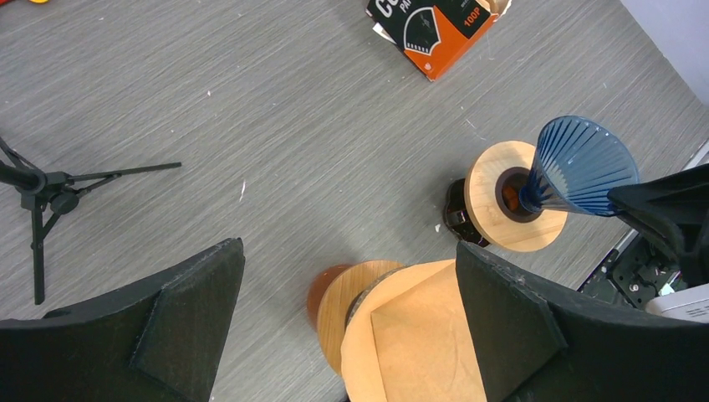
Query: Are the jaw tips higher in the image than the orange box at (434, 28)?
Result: no
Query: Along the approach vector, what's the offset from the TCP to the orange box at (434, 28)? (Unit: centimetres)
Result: roughly 34.8 centimeters
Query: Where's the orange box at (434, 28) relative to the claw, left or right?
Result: right
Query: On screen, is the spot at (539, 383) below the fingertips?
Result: yes
